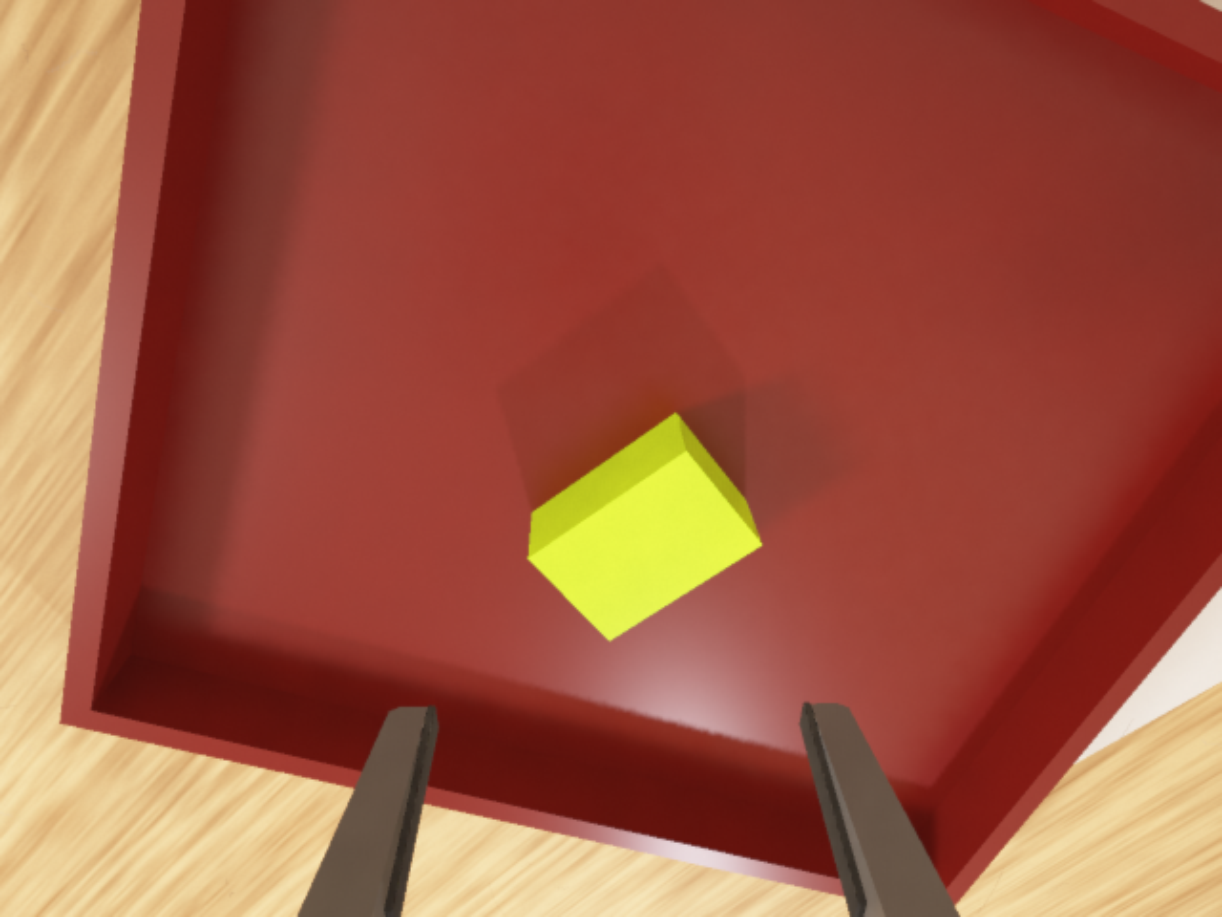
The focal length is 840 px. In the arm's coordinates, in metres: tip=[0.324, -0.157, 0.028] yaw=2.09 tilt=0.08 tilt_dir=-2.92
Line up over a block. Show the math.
Block: pixel (642, 530)
Spot straight below the gripper: (601, 455)
Gap right in the picture ≈ 0.010 m
Gap up in the picture ≈ -0.010 m
Picture right, in the arm's axes = (cos(yaw), sin(yaw)) = (cos(2.09), sin(2.09)) = (-0.496, 0.868)
Picture up, in the arm's axes = (-sin(yaw), cos(yaw)) = (-0.868, -0.496)
Move = gap right × picture right + gap up × picture up = 0.010 × (-0.496, 0.868) + (-0.010) × (-0.868, -0.496) = (0.004, 0.014) m
Goal = tip + move = (0.324, -0.157) + (0.004, 0.014) = (0.328, -0.143) m
Length of the move = √(0.004² + 0.014²) = 0.015 m
Lined up to begin with (within 0.02 m)? 0.015 < 0.02, so yes
